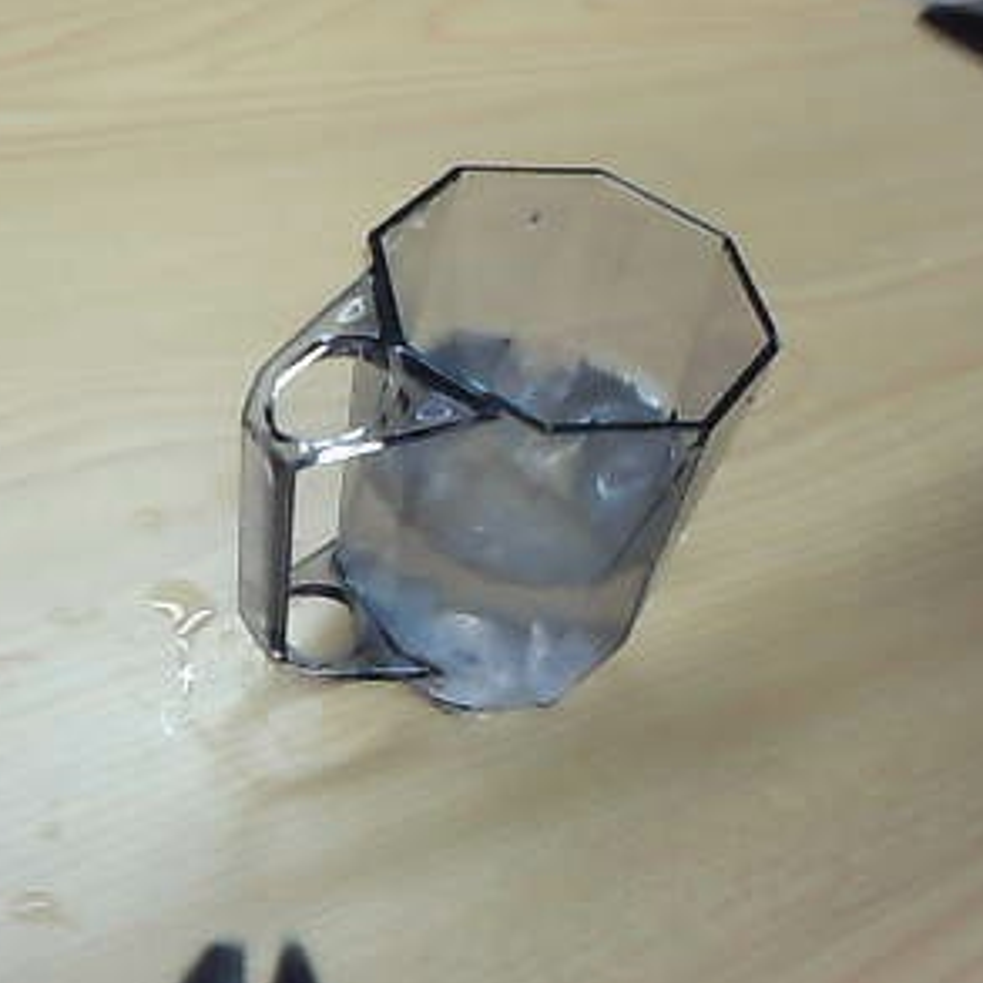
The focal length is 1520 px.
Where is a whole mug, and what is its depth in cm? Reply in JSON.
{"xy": [551, 333], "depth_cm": 34.6}
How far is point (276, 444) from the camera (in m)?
0.279
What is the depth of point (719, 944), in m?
0.321
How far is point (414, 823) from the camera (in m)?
0.330
